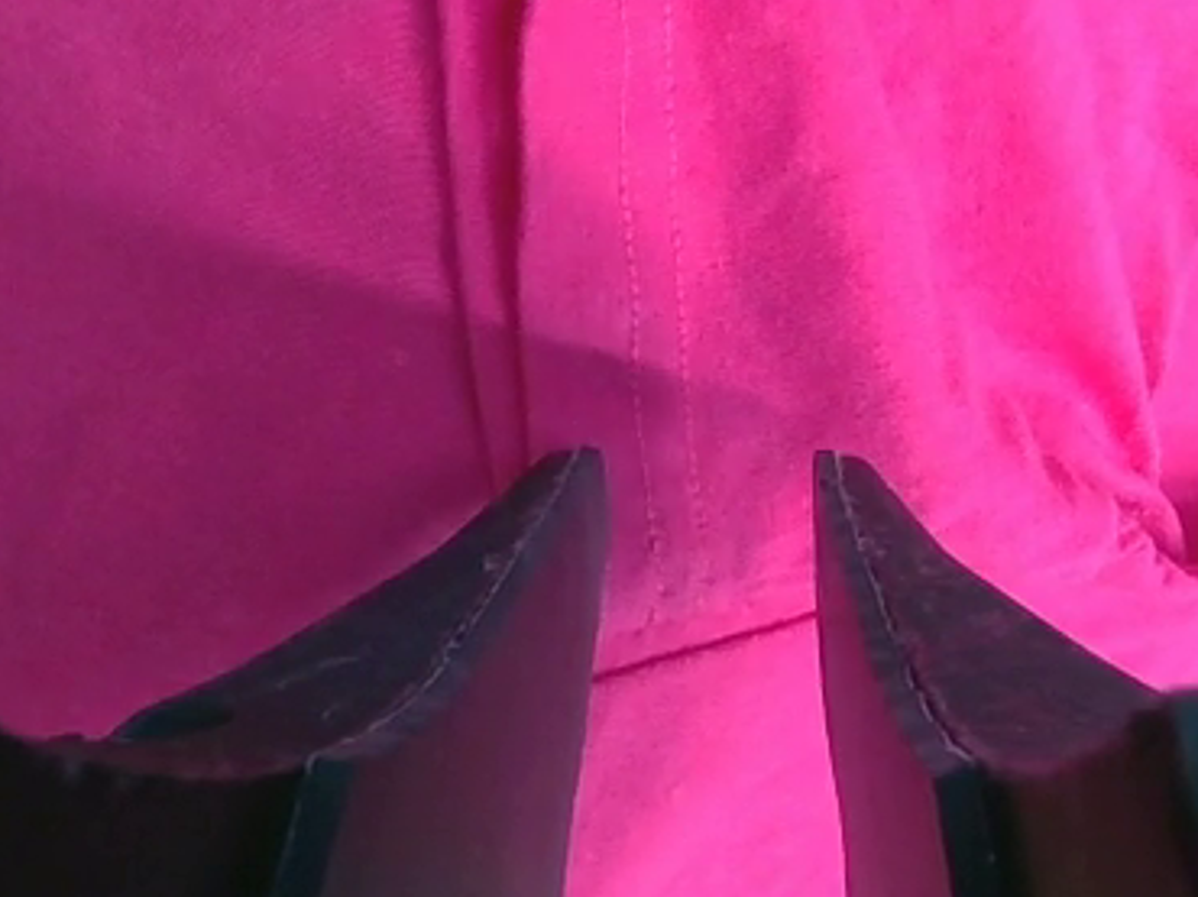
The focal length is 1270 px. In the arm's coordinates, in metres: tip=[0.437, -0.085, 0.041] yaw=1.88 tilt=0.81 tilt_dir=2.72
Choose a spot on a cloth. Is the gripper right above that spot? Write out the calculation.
Cloth: at (1118, 43)
Going straight down, the gripper lands at: (650, 441)
Offset right in the image ≈ 0.088 m
Offset up in the image ≈ 0.044 m
Image right, in the arm's axes = (cos(yaw), sin(yaw)) = (cos(1.88), sin(1.88)) = (-0.304, 0.953)
Image up, in the arm's axes = (-sin(yaw), cos(yaw)) = (-0.953, -0.304)
Move = offset right * image right + offset up * image up = 0.088 * (-0.304, 0.953) + 0.044 * (-0.953, -0.304) = (-0.069, 0.070) m
Goal = tip + move = (0.437, -0.085) + (-0.069, 0.070) = (0.368, -0.015) m
Length of the move = sqrt((-0.069)^2 + 0.070^2) = 0.098 m
Lined up (within 0.02 m)? 0.098 >= 0.02, so no
